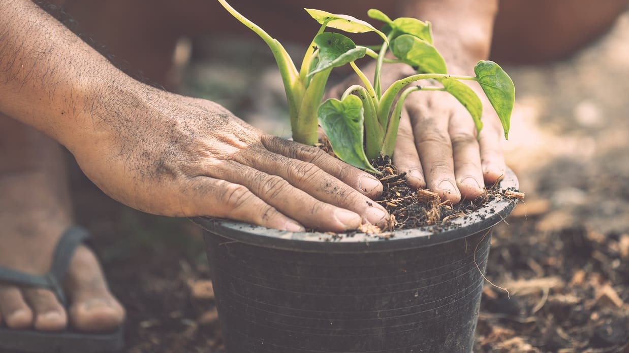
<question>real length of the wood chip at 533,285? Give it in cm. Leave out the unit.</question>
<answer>4.9</answer>
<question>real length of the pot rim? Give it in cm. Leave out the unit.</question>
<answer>17.8</answer>
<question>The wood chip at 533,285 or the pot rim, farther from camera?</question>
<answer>wood chip</answer>
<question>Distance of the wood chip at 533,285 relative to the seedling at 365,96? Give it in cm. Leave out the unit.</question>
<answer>26.6</answer>
